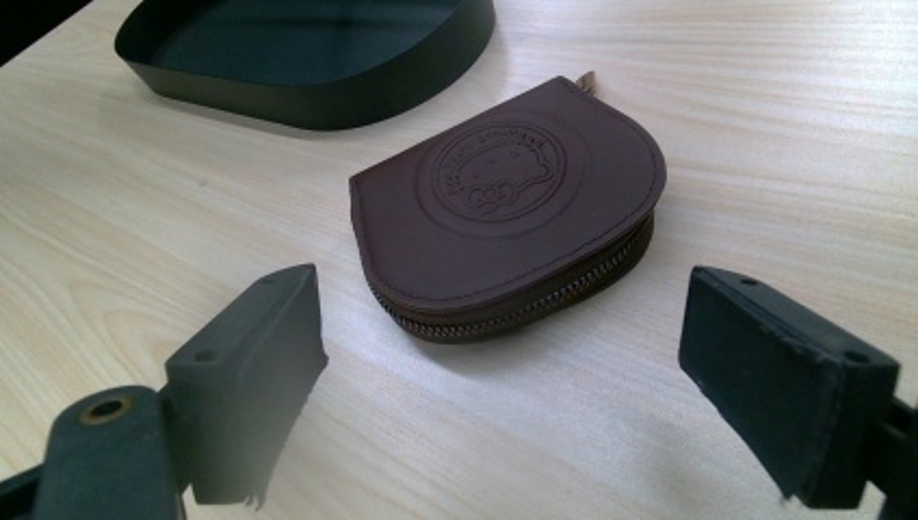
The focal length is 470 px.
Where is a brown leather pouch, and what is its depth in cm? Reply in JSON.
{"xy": [501, 215], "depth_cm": 15.5}
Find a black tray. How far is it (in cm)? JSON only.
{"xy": [308, 63], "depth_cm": 29.7}
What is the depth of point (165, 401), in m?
0.065
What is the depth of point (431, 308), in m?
0.141
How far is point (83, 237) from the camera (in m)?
0.260
